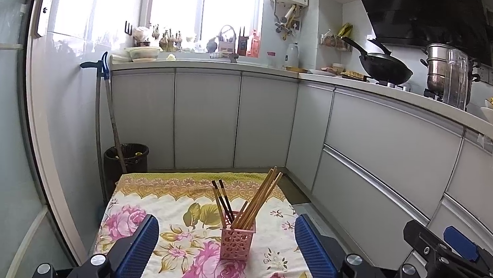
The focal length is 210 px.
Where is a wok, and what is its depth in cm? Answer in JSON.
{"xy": [382, 67], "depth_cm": 76.8}
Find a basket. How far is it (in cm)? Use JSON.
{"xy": [234, 241], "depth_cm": 44.3}
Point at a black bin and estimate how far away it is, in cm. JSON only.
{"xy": [136, 162], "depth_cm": 99.2}
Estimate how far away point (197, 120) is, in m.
1.26
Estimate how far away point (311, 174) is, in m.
1.20
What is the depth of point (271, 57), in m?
1.65
